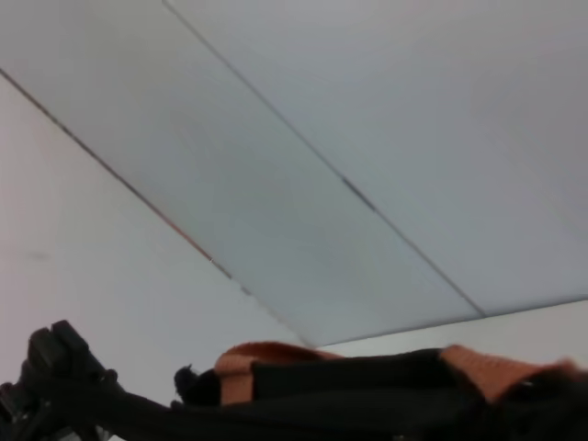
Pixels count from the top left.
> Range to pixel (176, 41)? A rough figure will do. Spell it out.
fifty-seven centimetres
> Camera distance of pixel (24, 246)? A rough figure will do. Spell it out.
eighty centimetres
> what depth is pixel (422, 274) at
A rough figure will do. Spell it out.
sixty-two centimetres
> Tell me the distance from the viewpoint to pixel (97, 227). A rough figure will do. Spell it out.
eighty-five centimetres
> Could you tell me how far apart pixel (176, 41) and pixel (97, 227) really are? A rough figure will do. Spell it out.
thirty-nine centimetres
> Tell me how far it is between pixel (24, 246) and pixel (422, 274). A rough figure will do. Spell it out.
fifty-six centimetres
